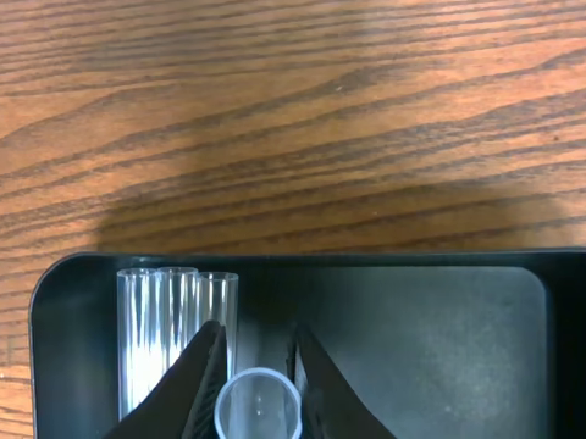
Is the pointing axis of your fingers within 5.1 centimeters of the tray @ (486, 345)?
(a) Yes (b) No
b
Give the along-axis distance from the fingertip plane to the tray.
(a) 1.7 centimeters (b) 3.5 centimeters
b
